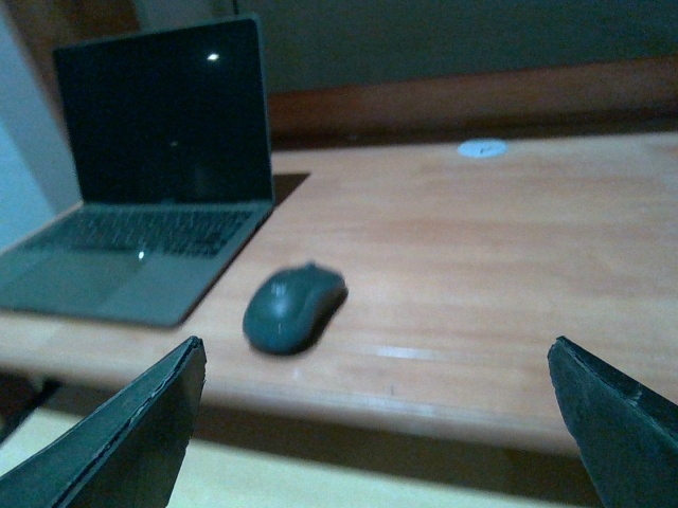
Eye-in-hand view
Operator: How wide must the gripper open to fit around the mouse?
a) 58 mm b) 85 mm
Robot: a
Operator: Say the depth of the mouse.
a) 168 mm b) 294 mm c) 514 mm
Robot: b
